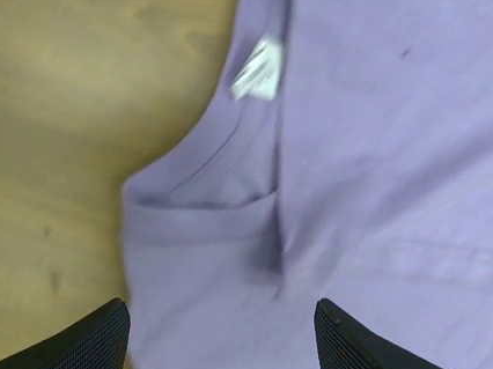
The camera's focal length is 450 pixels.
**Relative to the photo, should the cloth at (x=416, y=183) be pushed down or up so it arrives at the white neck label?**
up

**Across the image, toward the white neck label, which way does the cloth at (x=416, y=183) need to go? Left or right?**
left

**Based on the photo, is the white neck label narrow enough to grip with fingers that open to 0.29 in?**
no

